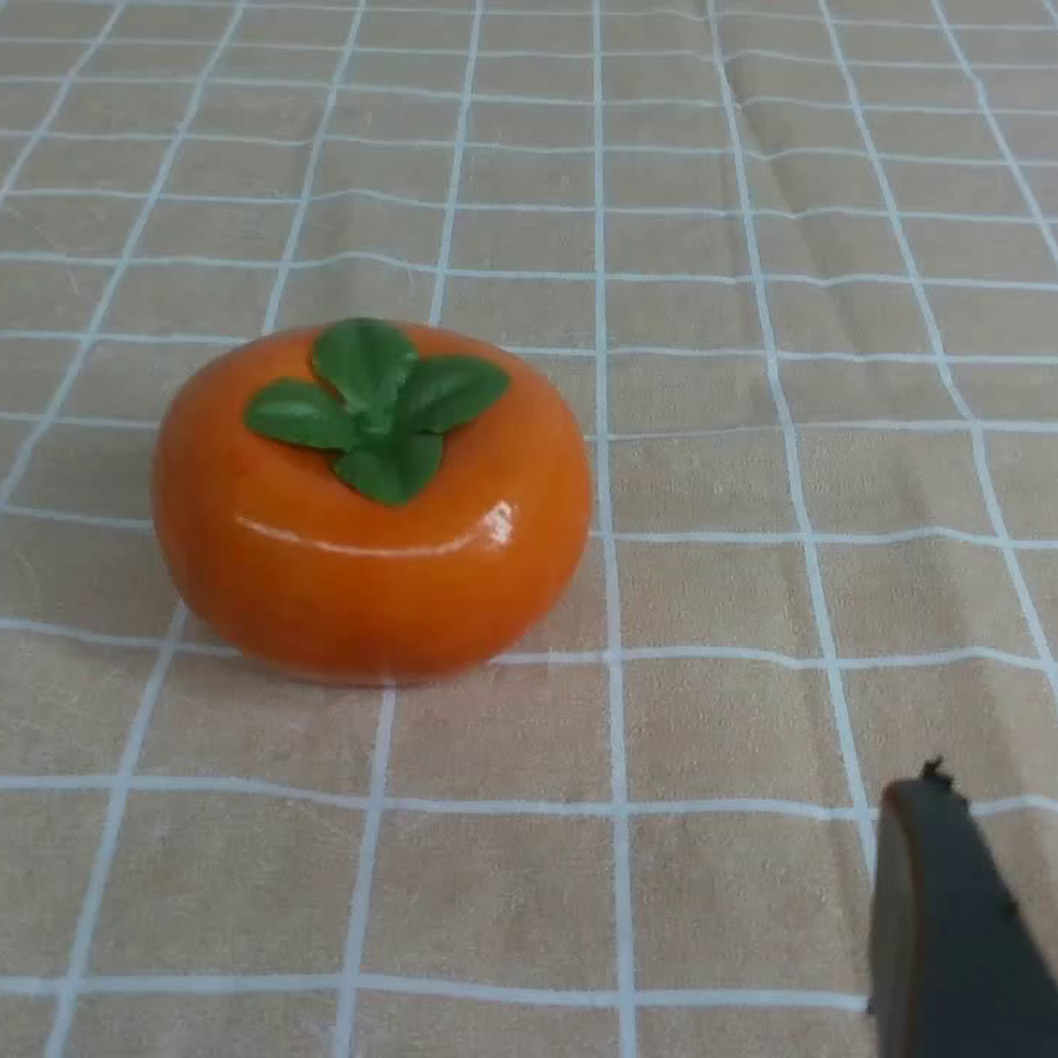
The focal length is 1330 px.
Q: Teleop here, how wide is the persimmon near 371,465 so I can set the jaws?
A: I'd put it at 0.086 m.
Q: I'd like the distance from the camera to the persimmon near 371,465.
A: That's 0.249 m.
